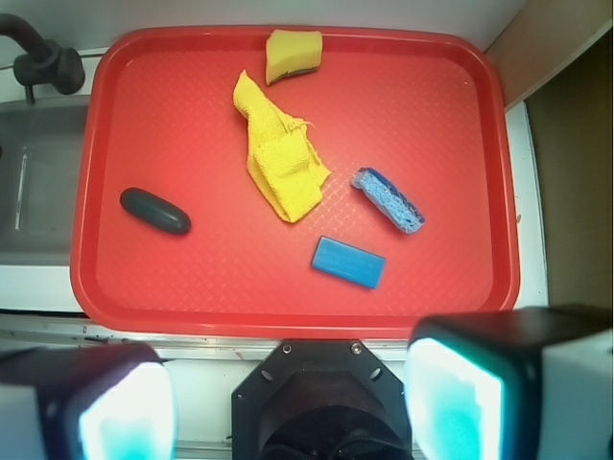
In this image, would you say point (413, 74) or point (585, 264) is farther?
point (413, 74)

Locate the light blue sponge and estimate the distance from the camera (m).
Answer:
(388, 199), 0.282 m

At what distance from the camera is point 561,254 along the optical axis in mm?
283

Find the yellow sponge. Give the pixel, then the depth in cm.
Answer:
[293,54], 29.8 cm

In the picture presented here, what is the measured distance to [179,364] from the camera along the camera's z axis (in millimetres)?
285

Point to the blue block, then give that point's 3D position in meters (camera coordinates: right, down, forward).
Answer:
[347, 261], at (0.050, 0.024, 0.284)

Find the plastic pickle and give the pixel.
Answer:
[153, 211]

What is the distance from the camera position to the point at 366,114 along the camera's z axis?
12.26 inches

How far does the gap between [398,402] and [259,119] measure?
0.274 m

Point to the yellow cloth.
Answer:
[275, 158]

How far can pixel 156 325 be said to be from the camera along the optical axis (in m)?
0.274

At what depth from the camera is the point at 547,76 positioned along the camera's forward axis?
0.823 feet

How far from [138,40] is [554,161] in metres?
0.430

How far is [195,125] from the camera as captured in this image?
0.308 metres

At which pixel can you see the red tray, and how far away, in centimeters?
(460, 135), 31.1 centimeters

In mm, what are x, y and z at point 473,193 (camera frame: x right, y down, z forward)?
(179, -41, 305)

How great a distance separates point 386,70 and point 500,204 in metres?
0.175

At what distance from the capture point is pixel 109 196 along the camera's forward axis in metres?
0.300

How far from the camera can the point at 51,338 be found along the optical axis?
279mm

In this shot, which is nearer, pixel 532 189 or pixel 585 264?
pixel 585 264

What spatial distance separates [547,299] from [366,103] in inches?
10.54

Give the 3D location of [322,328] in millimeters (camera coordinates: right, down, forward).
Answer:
(27, 82, 275)
